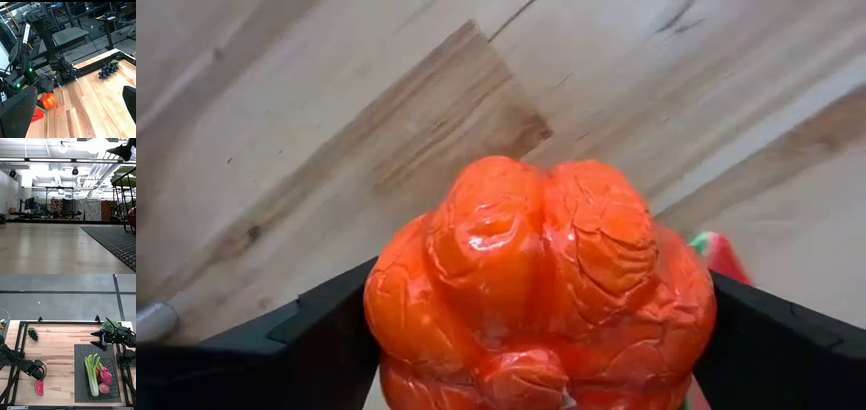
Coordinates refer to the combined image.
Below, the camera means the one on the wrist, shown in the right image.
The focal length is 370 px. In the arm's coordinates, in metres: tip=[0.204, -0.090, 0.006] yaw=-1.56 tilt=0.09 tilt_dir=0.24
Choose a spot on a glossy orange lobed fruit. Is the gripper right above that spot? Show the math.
Glossy orange lobed fruit: pixel (534, 273)
Where the gripper would land: (537, 272)
Offset right in the image ≈ -0.004 m
Offset up in the image ≈ 0.020 m
Image right, in the arm's axes = (cos(yaw), sin(yaw)) = (cos(-1.56), sin(-1.56)) = (0.011, -1.000)
Image up, in the arm's axes = (-sin(yaw), cos(yaw)) = (1.000, 0.011)
Move = offset right × image right + offset up × image up = -0.004 × (0.011, -1.000) + 0.020 × (1.000, 0.011) = (0.020, 0.004) m
New position = tip + move = (0.204, -0.090) + (0.020, 0.004) = (0.224, -0.086) m
Distance to move = √(0.020² + 0.004²) = 0.02040 m
Lined up (within 0.02 m)? 0.02040 ≥ 0.02, so no
